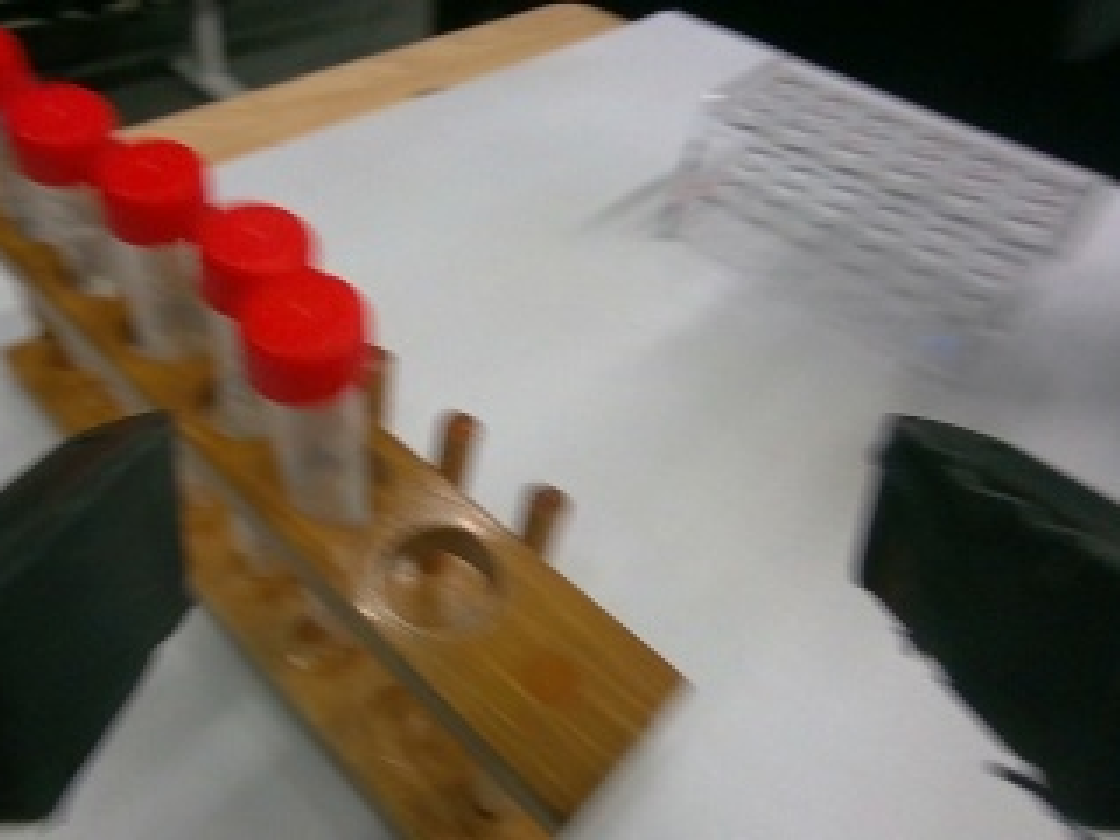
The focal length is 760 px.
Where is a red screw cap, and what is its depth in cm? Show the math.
Pixel: (257, 250)
Opposite edges: (201, 278), (296, 213)
Apparent size = √((296 − 201)² + (278 − 213)²) = 115 px
Actual size ≈ 2.1 cm
Distance from the camera = focal length × actual size / apparent size = 760 × 2.1 / 115 = 13.9 cm
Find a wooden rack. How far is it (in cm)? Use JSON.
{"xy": [470, 684], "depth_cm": 12.8}
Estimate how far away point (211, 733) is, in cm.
20.2
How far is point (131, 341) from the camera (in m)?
0.175
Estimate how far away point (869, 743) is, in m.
0.216
